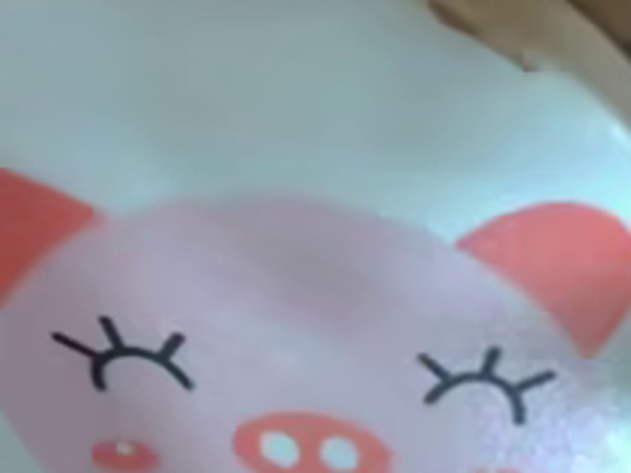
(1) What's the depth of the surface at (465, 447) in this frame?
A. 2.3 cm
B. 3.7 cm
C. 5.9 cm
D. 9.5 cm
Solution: C
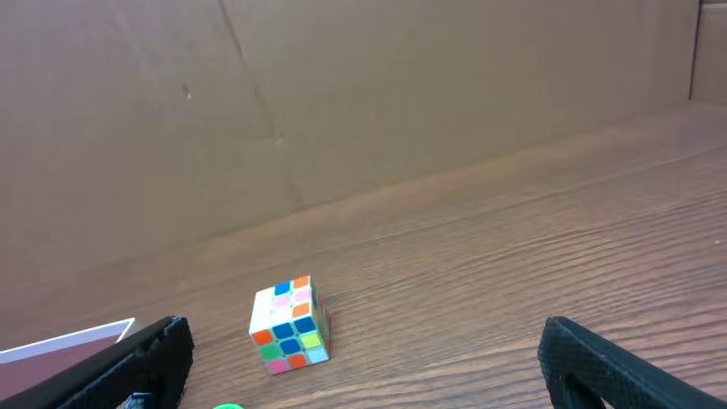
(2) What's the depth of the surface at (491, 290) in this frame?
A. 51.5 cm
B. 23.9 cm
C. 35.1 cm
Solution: C
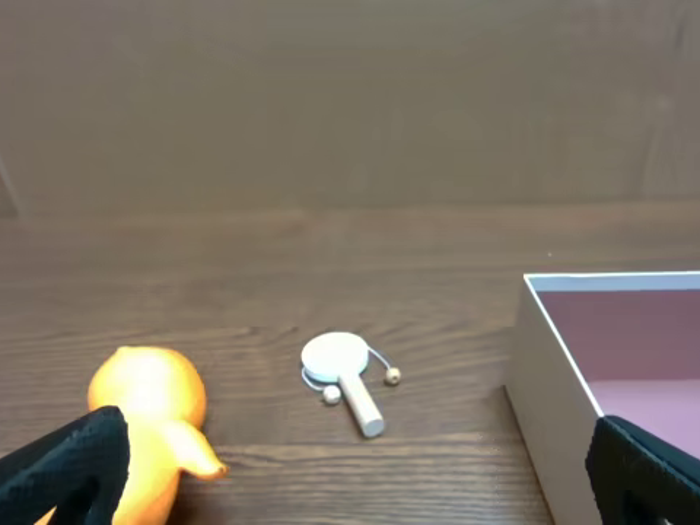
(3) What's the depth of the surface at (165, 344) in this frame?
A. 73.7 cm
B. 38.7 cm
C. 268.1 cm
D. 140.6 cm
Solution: B
